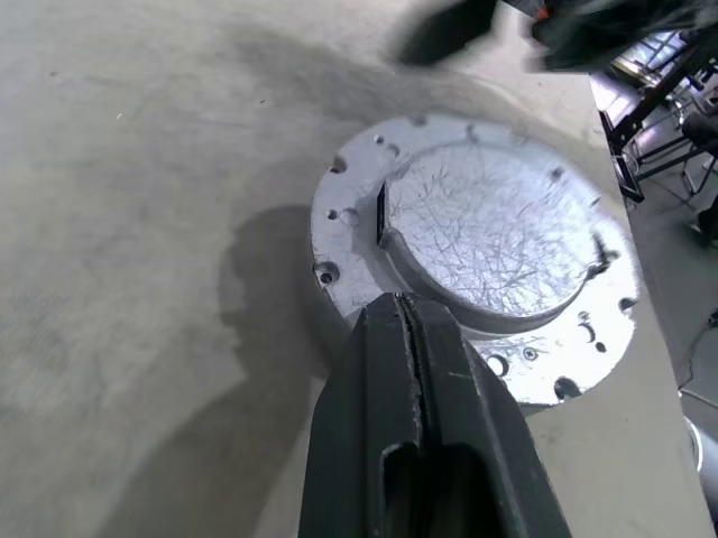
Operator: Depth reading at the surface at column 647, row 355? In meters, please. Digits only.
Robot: 0.166
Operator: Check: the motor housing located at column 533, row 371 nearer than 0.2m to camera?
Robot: Yep.
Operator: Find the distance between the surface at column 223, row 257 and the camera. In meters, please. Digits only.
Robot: 0.126
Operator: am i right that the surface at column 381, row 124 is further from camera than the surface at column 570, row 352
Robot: Yep.
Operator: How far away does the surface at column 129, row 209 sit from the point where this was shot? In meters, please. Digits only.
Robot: 0.125
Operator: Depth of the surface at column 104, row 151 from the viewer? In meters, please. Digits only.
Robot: 0.134
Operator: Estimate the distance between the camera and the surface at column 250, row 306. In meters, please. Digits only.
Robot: 0.119
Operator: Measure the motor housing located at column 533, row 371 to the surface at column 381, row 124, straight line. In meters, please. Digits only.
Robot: 0.087
